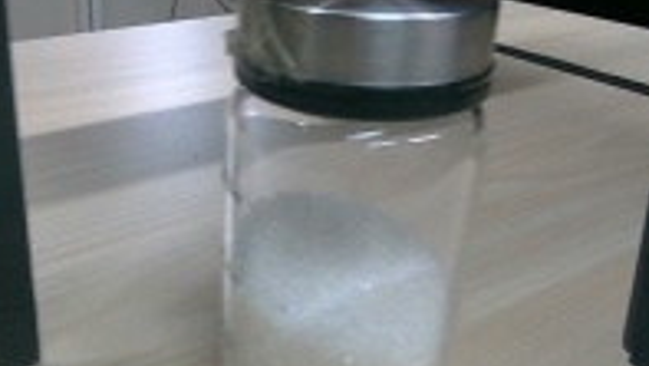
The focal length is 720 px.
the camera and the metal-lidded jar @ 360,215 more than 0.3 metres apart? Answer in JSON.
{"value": false}

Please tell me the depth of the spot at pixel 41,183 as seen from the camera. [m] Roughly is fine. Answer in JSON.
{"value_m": 0.36}

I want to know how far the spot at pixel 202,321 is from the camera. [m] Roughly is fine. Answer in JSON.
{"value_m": 0.27}

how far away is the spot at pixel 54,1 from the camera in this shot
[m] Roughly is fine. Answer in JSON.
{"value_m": 1.61}

